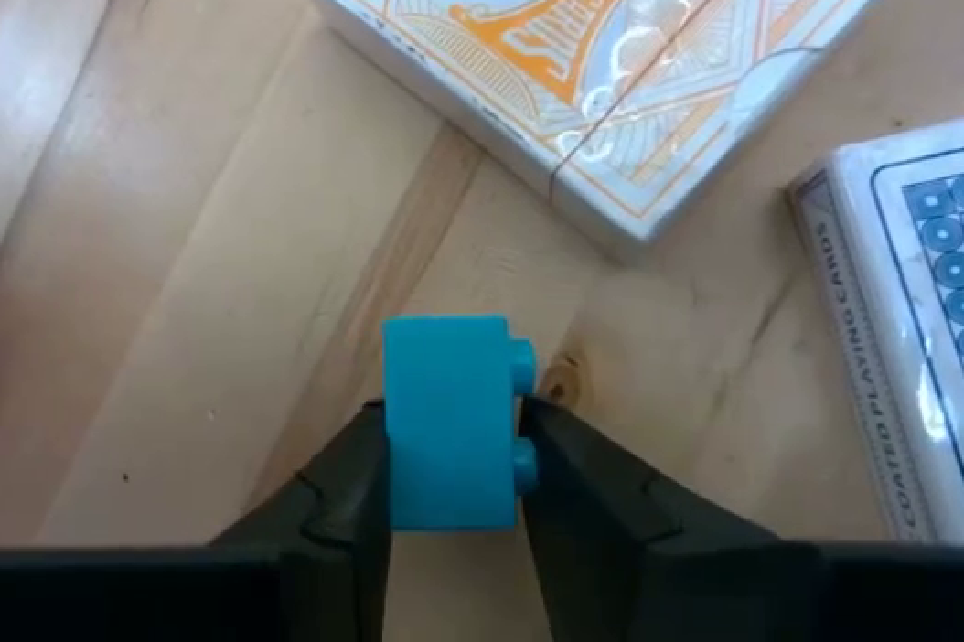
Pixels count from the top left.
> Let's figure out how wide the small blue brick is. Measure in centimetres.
About 1.9 cm.
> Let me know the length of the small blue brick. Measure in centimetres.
About 3.1 cm.
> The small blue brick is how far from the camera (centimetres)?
About 8.8 cm.
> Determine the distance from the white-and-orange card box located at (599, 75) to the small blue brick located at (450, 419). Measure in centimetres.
About 6.5 cm.
